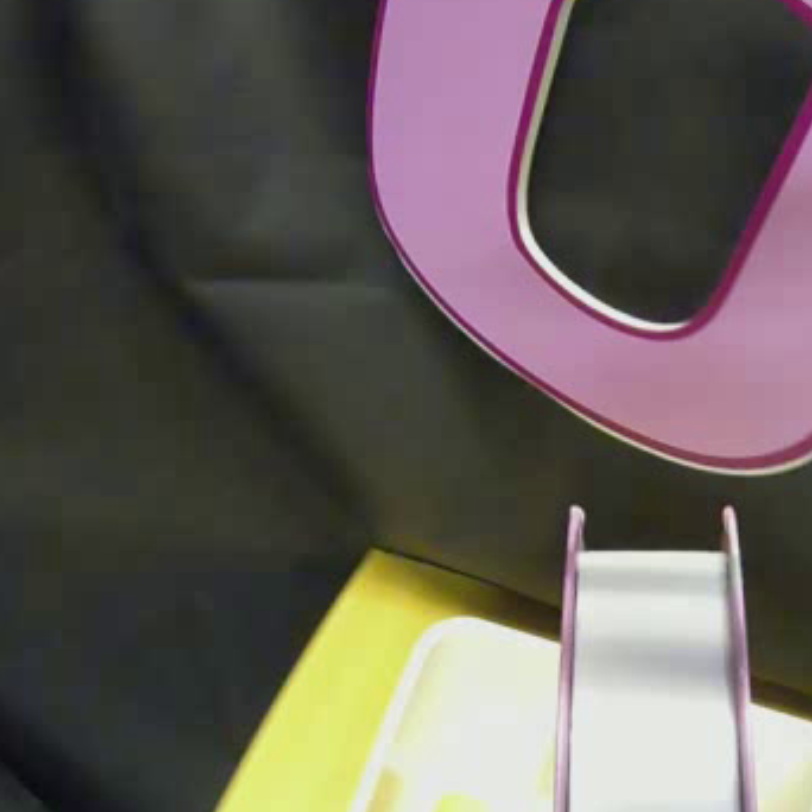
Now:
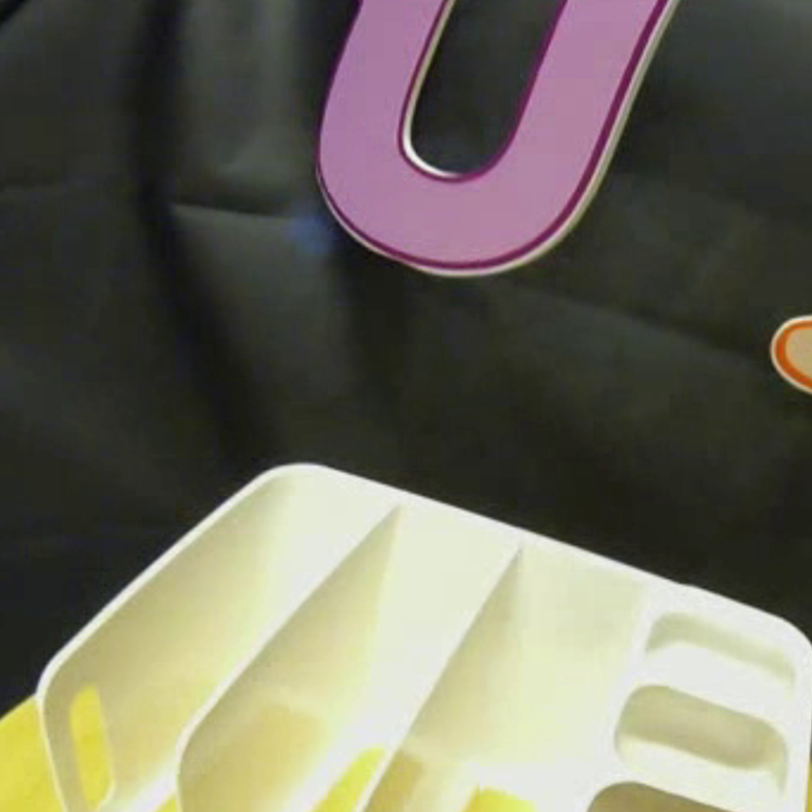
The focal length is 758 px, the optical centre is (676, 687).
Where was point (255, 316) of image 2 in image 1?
[332, 398]
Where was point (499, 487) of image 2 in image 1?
hidden
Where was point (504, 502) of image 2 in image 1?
hidden
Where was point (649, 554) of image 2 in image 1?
[811, 639]
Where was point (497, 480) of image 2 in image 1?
hidden
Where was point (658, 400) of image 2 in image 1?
out of view
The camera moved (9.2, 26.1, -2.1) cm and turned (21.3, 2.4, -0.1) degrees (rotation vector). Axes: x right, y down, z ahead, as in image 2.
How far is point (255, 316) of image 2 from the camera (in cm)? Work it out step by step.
Match in image 1: (332, 398)
Lens distortion: too large to triangulate
Estimated depth ≈ 42.3 cm
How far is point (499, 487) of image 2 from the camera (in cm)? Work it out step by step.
Match in image 1: hidden, so can't triangulate
Estimated depth ≈ 50.1 cm
